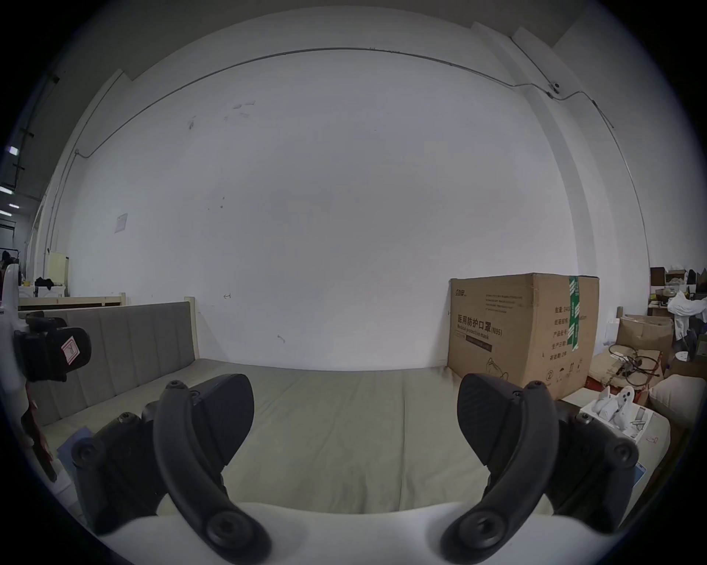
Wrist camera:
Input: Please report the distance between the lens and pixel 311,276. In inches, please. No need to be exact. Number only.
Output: 43
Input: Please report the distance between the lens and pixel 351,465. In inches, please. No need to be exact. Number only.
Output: 15
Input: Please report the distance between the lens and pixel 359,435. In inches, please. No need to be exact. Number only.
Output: 20
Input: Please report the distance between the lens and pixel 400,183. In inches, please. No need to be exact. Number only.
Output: 43
